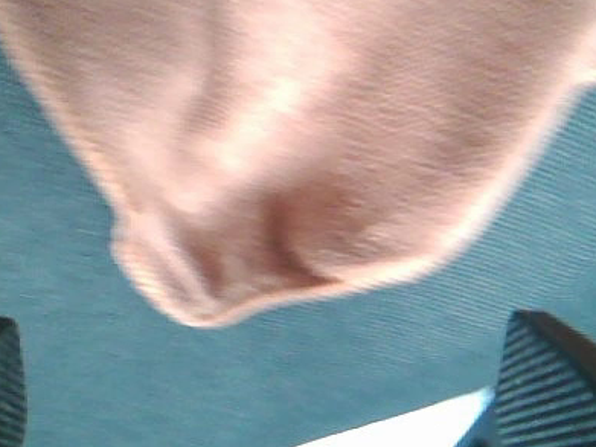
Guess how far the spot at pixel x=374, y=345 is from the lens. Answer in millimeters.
About 242 millimeters.

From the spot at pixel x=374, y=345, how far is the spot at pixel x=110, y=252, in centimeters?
That's roughly 8.8 centimeters.

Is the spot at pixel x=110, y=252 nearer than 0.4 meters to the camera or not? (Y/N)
Y.

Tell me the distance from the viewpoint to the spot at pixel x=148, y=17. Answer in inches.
Around 6.4 inches.

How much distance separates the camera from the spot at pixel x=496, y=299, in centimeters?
I'd say 23.4 centimeters.

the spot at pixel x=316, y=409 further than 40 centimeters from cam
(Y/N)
N.

